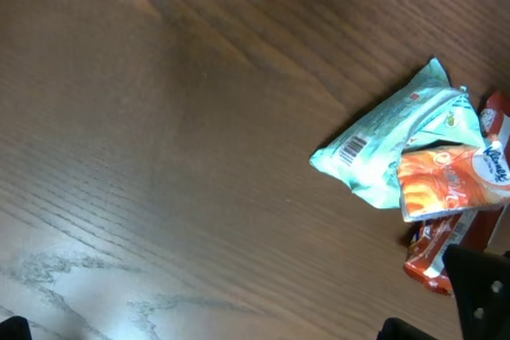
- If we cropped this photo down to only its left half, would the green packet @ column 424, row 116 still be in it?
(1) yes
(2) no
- (2) no
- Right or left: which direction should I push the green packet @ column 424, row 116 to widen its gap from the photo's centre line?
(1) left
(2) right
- (2) right
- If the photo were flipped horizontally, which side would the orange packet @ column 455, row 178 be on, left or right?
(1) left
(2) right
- (1) left
